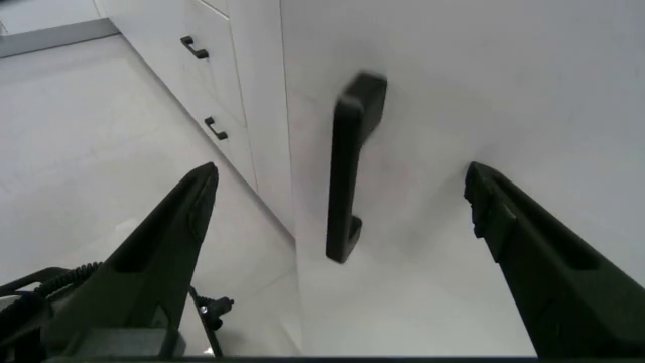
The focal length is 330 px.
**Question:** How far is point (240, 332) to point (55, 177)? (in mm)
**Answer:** Around 827 mm

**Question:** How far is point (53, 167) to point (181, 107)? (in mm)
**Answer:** Around 461 mm

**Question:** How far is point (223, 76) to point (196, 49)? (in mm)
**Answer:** Around 148 mm

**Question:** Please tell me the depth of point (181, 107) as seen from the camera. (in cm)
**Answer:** Around 126.0 cm

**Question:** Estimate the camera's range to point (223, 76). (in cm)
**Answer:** Around 67.5 cm

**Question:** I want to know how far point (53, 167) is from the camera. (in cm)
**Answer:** Around 107.9 cm

